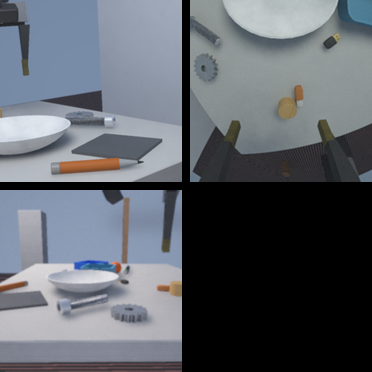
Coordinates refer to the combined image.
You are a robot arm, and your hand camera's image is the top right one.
fingertips to the bowl @ x=280, y=1 under 3 in? Reply YES or NO. NO
Do I correct left or right to get aligned with the plug @ x=298, y=94? right
Can you see if the tray @ x=364, y=1 is left of the fingertips? Reply YES or NO. NO
Up or down from the gripper's aim in the wrist cam: how far to the tray @ x=364, y=1, in inches? Digits only. Positive means down. -7.3
how much distance between gripper fingers and the cylinder @ x=287, y=108
Report lengths in inches. Digits only. 2.9
How much do the fingers need to go left or right to get in line with the gear @ x=209, y=65, in inches? Digits only. Use signs: + is right. -5.1
What would it take, sideways and vertically, for the arm to point at the USB stick @ x=332, y=40, in inches? Digits only. Count right and down as positive. 3.5, -3.8
